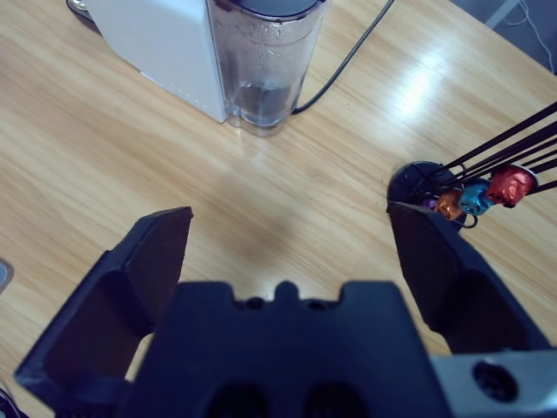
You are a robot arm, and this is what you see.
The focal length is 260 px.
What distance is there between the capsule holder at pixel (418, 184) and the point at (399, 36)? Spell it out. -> twenty-four centimetres
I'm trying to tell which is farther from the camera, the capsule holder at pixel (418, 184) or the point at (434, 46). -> the point at (434, 46)
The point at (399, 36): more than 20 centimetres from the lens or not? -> yes
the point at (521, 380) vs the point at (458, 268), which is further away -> the point at (458, 268)
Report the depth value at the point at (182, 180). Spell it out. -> thirty-one centimetres
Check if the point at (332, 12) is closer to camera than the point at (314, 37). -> no
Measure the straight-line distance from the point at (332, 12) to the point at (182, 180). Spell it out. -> thirty-four centimetres
